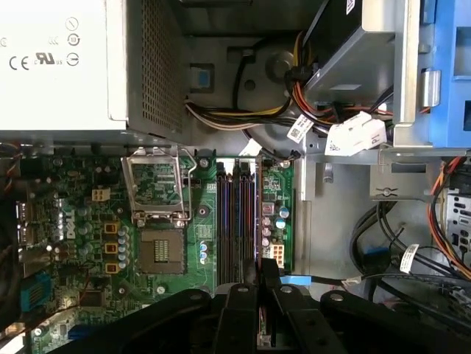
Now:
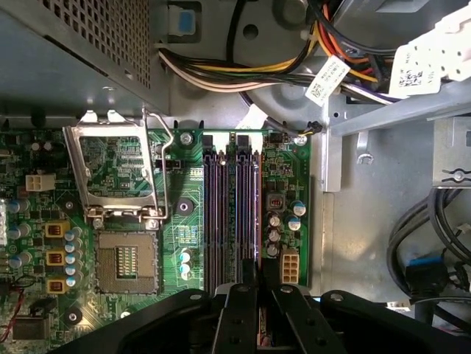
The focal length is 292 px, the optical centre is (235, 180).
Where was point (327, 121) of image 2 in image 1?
[305, 149]
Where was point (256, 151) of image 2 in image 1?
[253, 173]
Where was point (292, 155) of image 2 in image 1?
[279, 174]
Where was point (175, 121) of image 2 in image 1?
[195, 149]
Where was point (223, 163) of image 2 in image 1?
[230, 181]
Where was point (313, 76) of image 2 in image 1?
[293, 119]
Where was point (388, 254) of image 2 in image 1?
[350, 246]
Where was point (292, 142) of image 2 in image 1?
[279, 165]
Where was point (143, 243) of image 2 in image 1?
[173, 237]
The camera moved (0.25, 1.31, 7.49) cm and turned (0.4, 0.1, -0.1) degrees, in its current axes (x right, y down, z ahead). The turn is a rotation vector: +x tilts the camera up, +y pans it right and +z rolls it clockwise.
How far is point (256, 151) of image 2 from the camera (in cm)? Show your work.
Same point in image 1: (253, 173)
Lens distortion: small
With the camera's turn undone = (253, 173) rotated by (-0.4, -0.1, 0.1) degrees = (252, 175)
Parallax in y = 175 - 151 = 24 px
Pixels from centre = 175 - 180 = -5 px
Depth = (focal length * move down - pixels from centre * move ahead) / parallax = (292 * 1.31 - (-5) * 7.49) / 24 = (382.52 - (-37.45)) / 24 = 419.97 / 24 = 17.5 cm
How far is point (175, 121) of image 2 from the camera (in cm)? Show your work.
Same point in image 1: (195, 149)
Lens distortion: small
With the camera's turn undone = (195, 149) rotated by (-0.4, -0.1, 0.1) degrees = (195, 151)
Parallax in y = 151 - 121 = 30 px
Pixels from centre = 151 - 180 = -29 px
Depth = (focal length * move down - pixels from centre * move ahead) / parallax = (292 * 1.31 - (-29) * 7.49) / 30 = (382.52 - (-217.21)) / 30 = 599.73 / 30 = 20.0 cm
